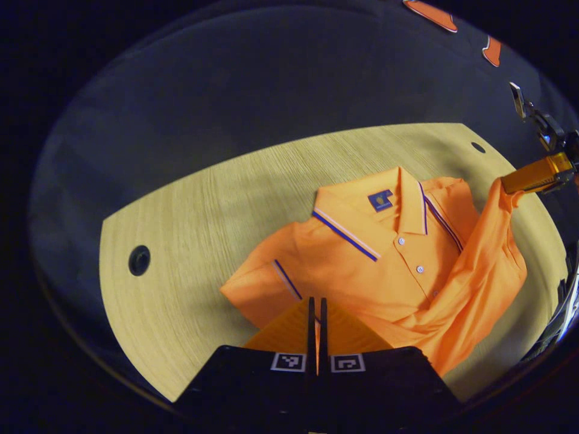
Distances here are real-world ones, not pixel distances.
* **distance between the spot at [274, 300] and the spot at [417, 160]:** 14.7 inches
* **deeper of the spot at [207, 135] and the spot at [389, 301]:** the spot at [207, 135]
* **the spot at [274, 300]/the spot at [176, 161] farther from lens:** the spot at [176, 161]
* **point-to-point distance the spot at [423, 129]–the spot at [364, 189]:** 13.5 inches
